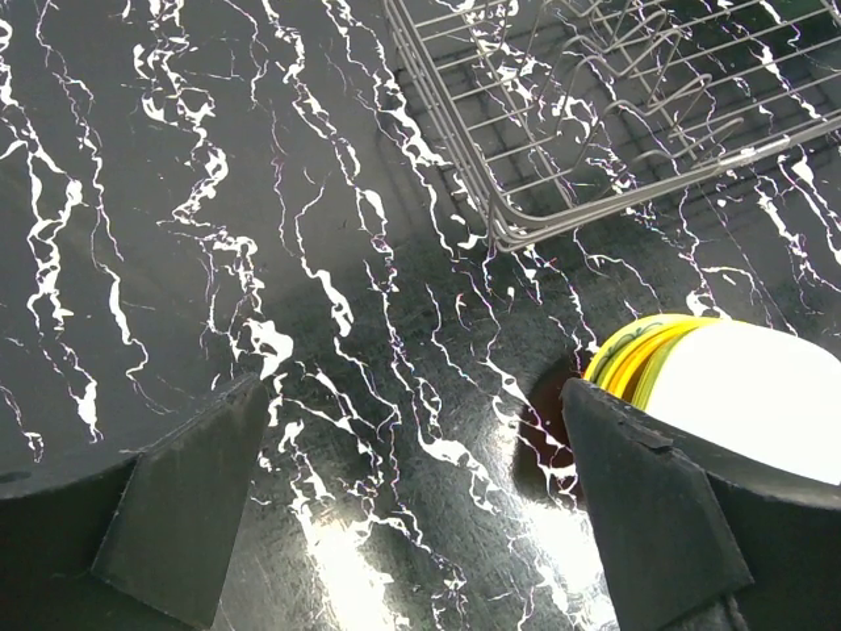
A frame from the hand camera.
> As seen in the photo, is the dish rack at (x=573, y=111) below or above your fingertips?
above
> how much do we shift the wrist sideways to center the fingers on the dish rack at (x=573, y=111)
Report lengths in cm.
right 12.4
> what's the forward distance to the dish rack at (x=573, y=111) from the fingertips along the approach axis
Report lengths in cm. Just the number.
32.1
